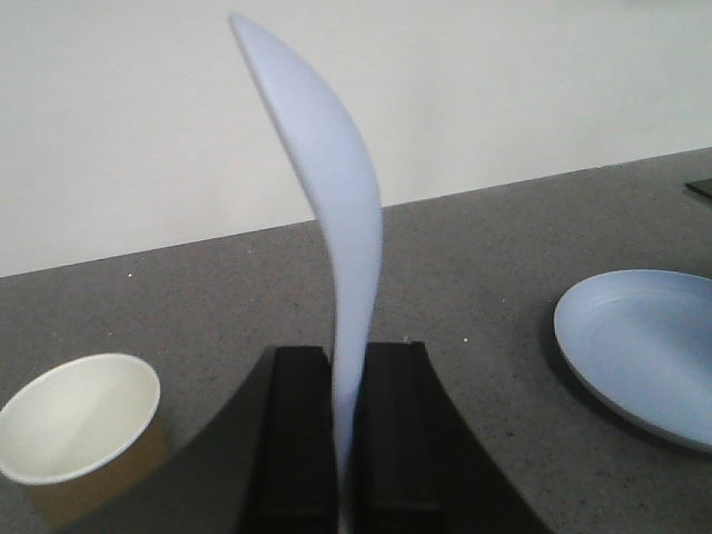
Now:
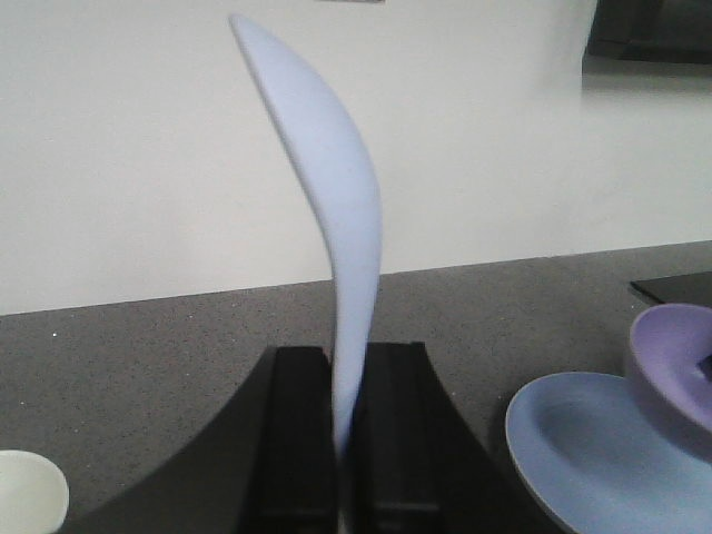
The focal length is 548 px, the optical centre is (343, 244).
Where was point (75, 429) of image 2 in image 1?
[158, 351]
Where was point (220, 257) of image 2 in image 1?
[270, 194]
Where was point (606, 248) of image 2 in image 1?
[660, 153]
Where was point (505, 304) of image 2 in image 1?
[554, 216]
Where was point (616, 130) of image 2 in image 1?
[664, 26]
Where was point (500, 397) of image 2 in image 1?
[549, 300]
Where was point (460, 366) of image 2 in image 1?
[509, 276]
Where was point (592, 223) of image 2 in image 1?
[643, 127]
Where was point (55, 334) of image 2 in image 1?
[129, 275]
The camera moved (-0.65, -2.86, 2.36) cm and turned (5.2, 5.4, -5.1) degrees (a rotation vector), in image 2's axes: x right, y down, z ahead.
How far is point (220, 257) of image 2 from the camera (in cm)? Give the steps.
Match in image 1: (270, 194)
Lens distortion: small
Corrected for the turn = (270, 194) rotated by (-5.2, -5.4, 5.1) degrees = (220, 235)
Shift in y = 235 − 257 = -22 px
Pixels from centre = 235 − 244 = -9 px
Depth = (focal length × move down − pixels from centre × move ahead) ÷ shift = (548 × (-2.86) − (-9) × 2.36) ÷ (-22) = (-1567.28 − (-21.24)) ÷ (-22) = -1546.04 ÷ (-22) = 70.3 cm
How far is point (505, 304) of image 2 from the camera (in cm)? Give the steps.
Match in image 1: (554, 216)
Lens distortion: small
Corrected for the turn = (554, 216) rotated by (-5.2, -5.4, 5.1) degrees = (496, 282)
Shift in y = 282 − 304 = -22 px
Pixels from centre = 282 − 244 = 38 px
Depth = (focal length × move down − pixels from centre × move ahead) ÷ shift = (548 × (-2.86) − 38 × 2.36) ÷ (-22) = (-1567.28 − 89.68) ÷ (-22) = -1656.96 ÷ (-22) = 75.3 cm
